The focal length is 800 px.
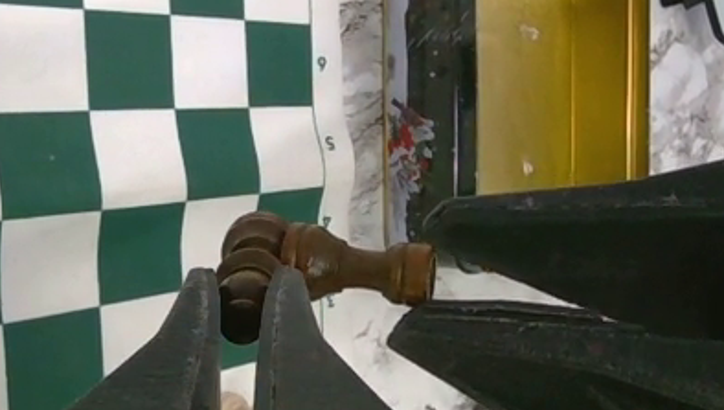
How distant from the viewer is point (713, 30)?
62.4cm

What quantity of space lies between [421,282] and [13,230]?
167 millimetres

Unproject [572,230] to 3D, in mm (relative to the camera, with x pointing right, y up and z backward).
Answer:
(41, -5, -163)

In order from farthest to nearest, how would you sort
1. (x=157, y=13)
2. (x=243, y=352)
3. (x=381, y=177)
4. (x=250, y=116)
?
(x=381, y=177) → (x=250, y=116) → (x=157, y=13) → (x=243, y=352)

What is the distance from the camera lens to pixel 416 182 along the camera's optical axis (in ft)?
1.272

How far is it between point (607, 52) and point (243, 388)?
454 millimetres

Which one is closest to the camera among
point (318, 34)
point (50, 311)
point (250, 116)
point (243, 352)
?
point (243, 352)

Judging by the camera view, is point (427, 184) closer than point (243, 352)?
No

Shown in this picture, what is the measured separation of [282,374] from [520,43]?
1.349 feet

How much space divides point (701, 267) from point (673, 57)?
510 mm

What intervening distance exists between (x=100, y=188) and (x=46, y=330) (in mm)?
54

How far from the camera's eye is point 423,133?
0.382 meters

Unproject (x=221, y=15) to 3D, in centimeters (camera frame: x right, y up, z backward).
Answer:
(-5.9, 7.8, -32.4)

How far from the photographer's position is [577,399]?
0.154m

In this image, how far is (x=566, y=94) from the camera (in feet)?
1.677

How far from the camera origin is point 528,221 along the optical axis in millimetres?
165

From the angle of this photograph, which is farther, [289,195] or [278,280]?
[289,195]

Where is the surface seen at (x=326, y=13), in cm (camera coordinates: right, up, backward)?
(-1.7, 8.8, -36.6)

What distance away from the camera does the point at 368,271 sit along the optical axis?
165mm

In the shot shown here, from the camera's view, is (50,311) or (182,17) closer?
(50,311)

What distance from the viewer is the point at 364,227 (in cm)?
39.3

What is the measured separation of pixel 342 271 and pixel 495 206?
0.034 m

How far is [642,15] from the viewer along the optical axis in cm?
48.4
